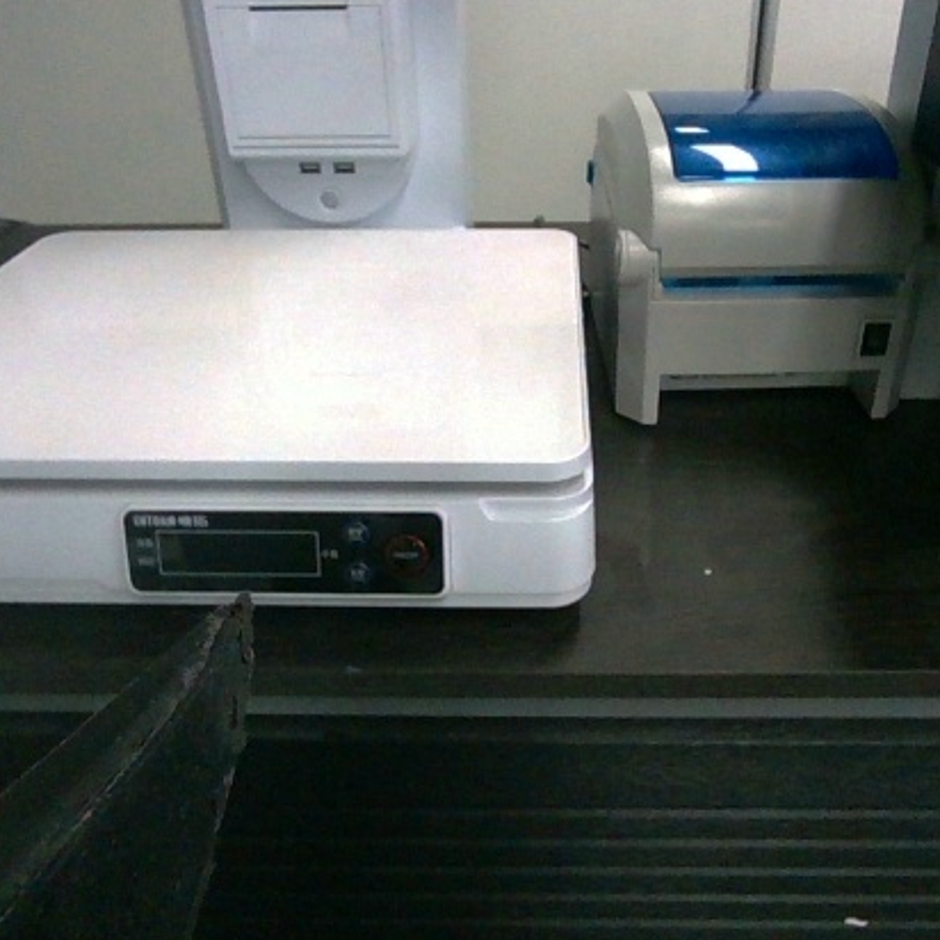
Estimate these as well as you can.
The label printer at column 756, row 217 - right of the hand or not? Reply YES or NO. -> YES
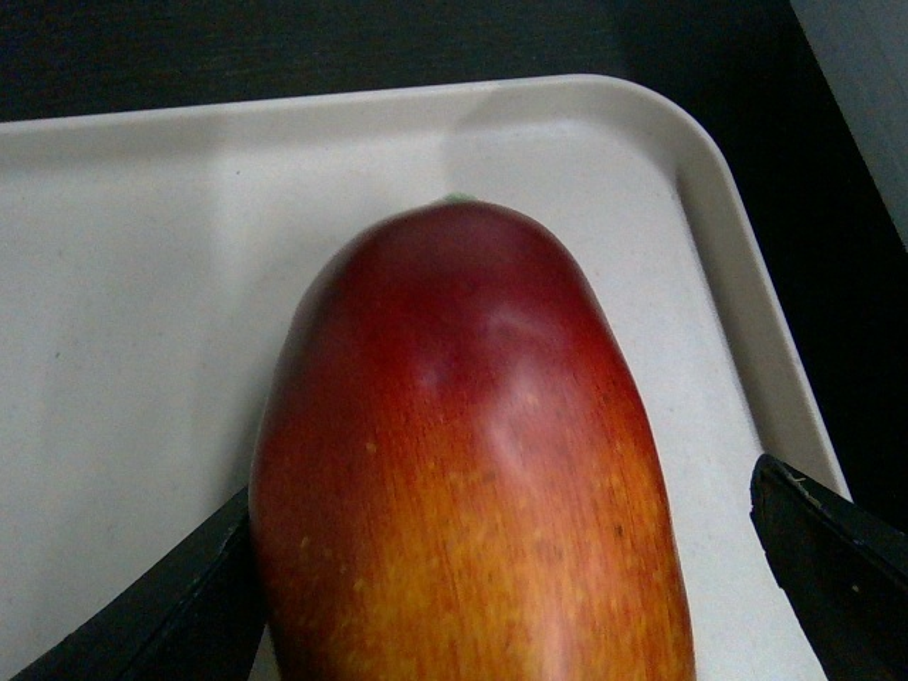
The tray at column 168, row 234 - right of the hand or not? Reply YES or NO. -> NO
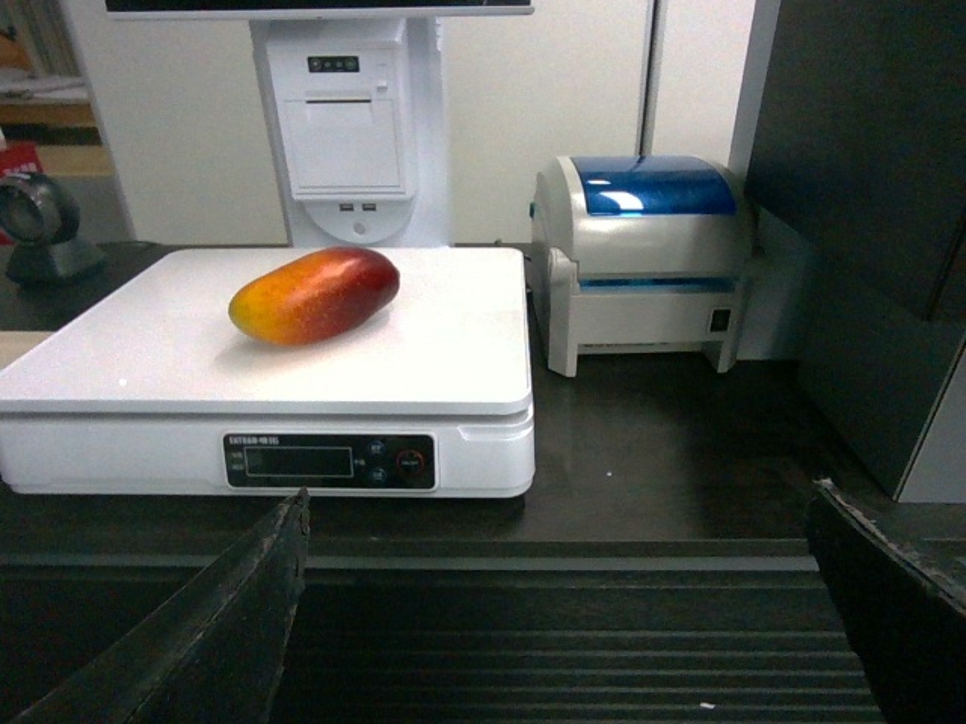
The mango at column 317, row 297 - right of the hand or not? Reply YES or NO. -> NO
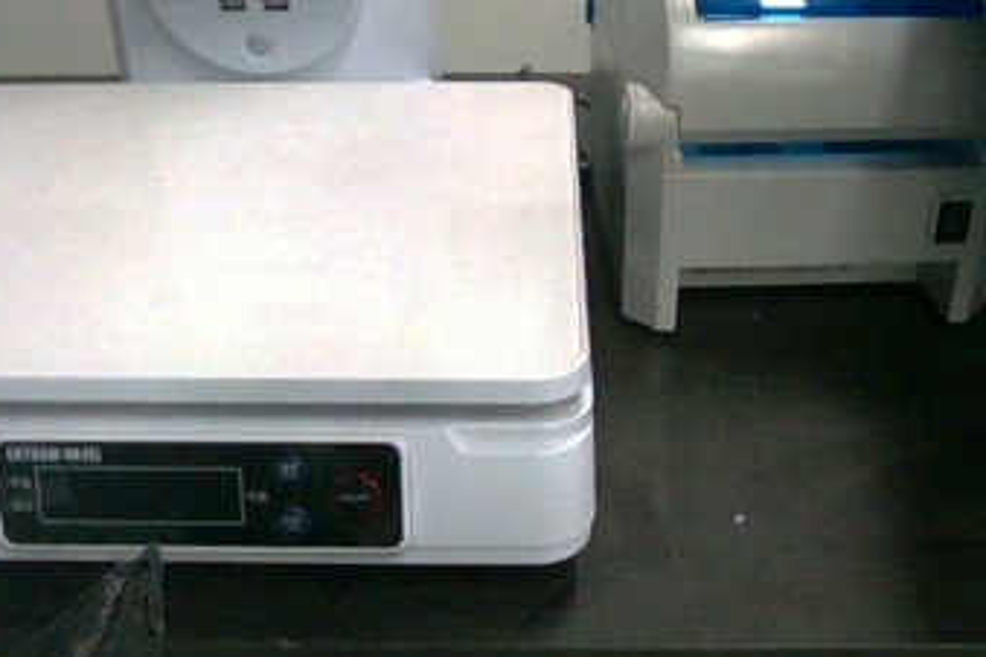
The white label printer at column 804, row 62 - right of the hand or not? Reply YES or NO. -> YES
